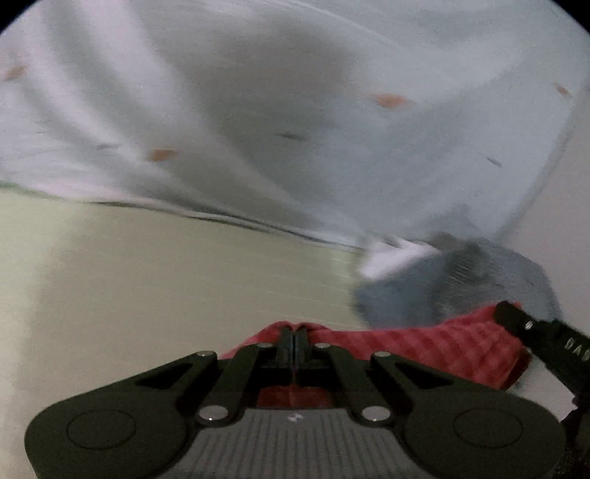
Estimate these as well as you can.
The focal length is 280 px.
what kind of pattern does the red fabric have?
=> it has a checked pattern.
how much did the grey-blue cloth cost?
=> i can't tell its price from the photo.
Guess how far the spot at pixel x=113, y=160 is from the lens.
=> 44.4 cm
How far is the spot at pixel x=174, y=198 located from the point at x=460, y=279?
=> 61.8 cm
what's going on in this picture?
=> a black gripper is over some bunched-up fabric on a pale surface, with a light sheet with scattered orange marks behind it.
